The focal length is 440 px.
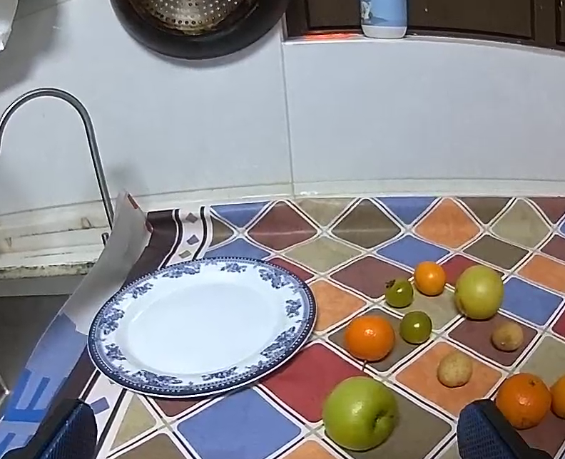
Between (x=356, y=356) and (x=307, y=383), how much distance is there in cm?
4.6

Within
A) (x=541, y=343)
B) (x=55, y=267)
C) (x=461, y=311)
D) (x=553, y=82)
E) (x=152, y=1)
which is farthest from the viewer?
(x=55, y=267)

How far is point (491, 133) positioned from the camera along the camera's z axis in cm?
53.8

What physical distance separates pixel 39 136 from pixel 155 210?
0.213 m

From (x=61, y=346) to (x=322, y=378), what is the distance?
0.866ft

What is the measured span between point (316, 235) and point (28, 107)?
17.79 inches

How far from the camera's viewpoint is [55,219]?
2.005 feet

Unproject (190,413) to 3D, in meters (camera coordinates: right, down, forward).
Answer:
(-0.070, 0.139, 0.308)

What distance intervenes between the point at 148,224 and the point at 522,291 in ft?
1.562

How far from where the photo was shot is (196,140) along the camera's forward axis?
56.5 cm

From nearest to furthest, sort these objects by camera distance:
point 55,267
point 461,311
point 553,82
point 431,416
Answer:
point 431,416
point 461,311
point 553,82
point 55,267

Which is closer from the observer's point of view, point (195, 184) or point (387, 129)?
point (387, 129)

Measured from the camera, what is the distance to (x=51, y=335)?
397mm

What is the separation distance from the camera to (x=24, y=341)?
44.1 centimetres

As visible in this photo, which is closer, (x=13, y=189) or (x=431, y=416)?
(x=431, y=416)

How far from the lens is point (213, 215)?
0.571 metres

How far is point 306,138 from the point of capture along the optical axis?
0.558 m

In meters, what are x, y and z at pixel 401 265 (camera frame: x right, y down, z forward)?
(0.136, 0.039, 0.485)

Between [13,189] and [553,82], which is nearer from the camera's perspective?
[553,82]

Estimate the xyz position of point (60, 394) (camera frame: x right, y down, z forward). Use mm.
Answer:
(-201, 144, 338)

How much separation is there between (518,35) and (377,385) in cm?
56.0

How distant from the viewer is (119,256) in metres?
0.501

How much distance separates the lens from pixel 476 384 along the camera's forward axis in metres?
0.308
